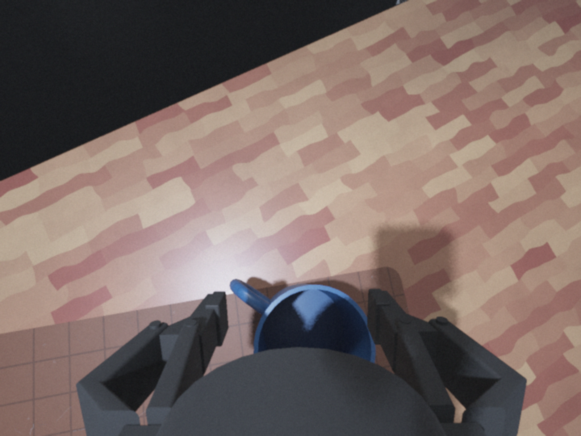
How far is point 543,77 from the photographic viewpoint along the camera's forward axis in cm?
36.8

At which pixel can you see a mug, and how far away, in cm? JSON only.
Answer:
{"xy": [308, 320], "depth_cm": 29.1}

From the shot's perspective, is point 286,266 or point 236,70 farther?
point 236,70

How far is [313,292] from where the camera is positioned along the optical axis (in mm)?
296

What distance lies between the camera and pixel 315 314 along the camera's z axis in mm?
292

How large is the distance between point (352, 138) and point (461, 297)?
0.205 meters

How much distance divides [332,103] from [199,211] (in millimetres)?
194

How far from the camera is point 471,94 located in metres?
0.358

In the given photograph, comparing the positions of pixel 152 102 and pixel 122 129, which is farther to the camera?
pixel 152 102

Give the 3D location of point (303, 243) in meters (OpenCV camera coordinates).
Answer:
(0.014, 0.027, 0.311)

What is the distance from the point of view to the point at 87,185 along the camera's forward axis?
31.2cm

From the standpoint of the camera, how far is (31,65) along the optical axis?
0.423 m

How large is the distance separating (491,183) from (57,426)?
49.2 cm

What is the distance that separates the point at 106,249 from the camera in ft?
0.983

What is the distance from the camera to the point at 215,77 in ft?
2.055

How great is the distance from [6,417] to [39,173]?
0.754 ft

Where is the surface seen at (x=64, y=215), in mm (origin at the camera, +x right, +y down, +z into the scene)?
(-231, -2, 305)

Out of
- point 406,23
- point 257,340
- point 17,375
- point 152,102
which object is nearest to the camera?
point 257,340
